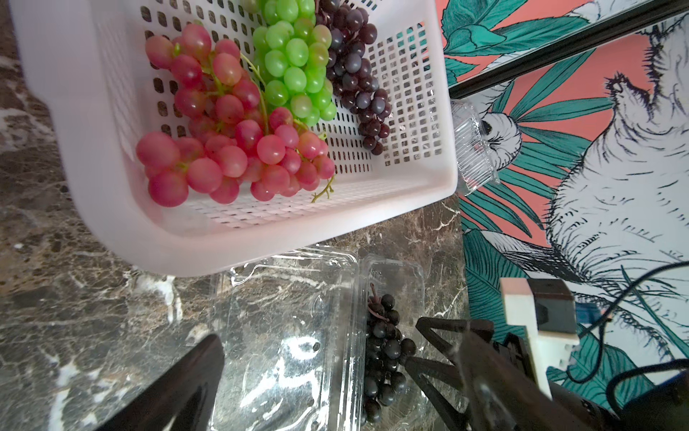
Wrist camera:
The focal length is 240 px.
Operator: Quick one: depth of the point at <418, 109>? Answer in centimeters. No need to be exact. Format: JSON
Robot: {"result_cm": 32}
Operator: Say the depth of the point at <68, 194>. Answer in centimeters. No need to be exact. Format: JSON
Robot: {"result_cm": 14}
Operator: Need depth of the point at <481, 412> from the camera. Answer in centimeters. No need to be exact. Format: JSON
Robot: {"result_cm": 8}
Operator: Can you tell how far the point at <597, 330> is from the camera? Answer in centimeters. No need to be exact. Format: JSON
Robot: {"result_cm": 51}
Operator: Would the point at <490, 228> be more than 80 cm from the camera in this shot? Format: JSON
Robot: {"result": false}
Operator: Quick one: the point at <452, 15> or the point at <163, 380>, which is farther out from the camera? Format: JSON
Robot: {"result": "point at <452, 15>"}
